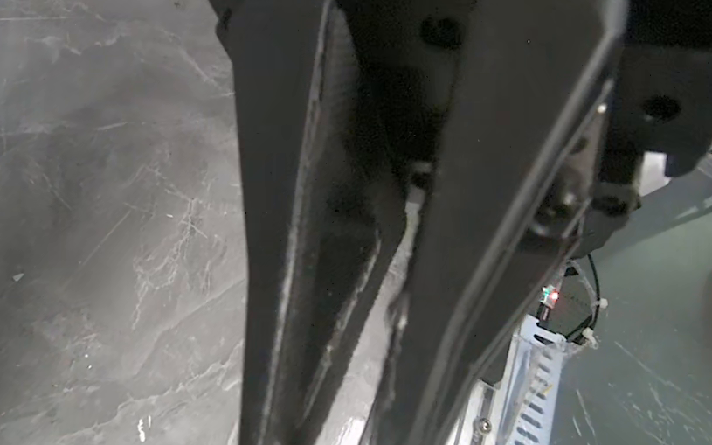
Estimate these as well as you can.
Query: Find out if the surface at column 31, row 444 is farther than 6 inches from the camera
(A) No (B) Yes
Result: B
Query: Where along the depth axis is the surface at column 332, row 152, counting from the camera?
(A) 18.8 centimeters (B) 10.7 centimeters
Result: B
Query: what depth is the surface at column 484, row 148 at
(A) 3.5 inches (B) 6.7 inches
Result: A
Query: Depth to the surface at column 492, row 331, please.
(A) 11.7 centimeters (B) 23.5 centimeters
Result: A
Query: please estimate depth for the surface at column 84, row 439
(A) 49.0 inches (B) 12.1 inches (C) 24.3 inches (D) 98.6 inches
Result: B
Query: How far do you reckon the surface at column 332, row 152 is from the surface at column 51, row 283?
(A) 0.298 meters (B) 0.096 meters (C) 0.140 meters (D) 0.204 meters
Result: A
